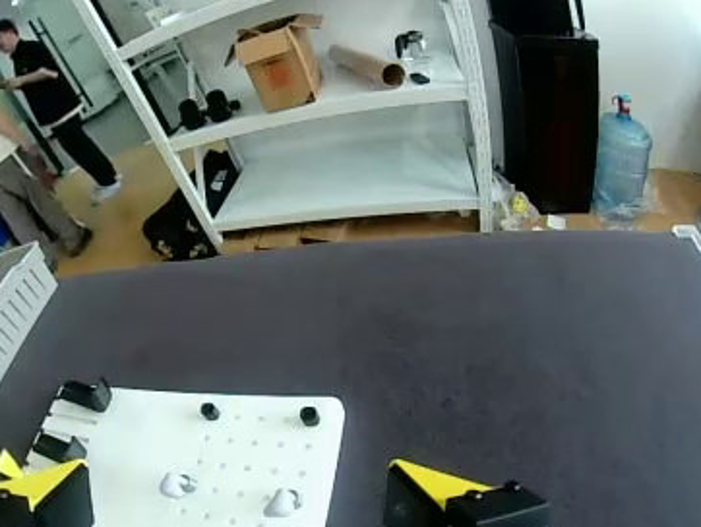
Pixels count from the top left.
Please report the distance between the lens and point (382, 66). Reply in plain English.
1.19 m or so.

Tell me how far it is between point (12, 388) and point (53, 105). Reply in plain English.
Just about 2.61 m.

In this picture, how far from the camera is point (12, 388)? Reply in plain English.
Somewhere near 0.36 m.

Need to know the nearer one: point (53, 105) or point (206, 190). Reply in plain English.
Closer: point (206, 190)

Order point (461, 76) and point (16, 169) by distance to the camera: which is closest? Reply in plain English.
Point (461, 76).

Check whether the distance from the camera to point (568, 450) is below 0.1 m. True or false?
false

